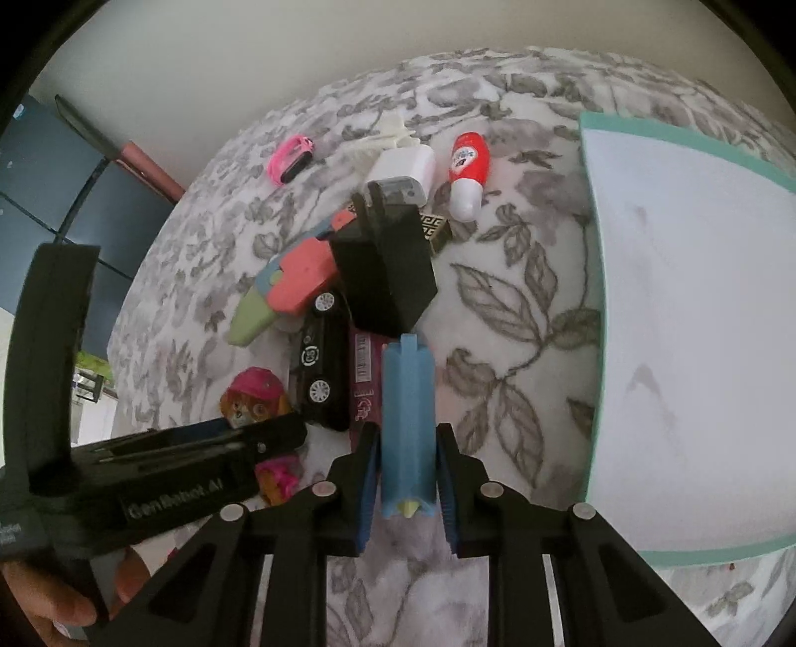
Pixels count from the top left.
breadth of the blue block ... 2 centimetres
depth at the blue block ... 11 centimetres
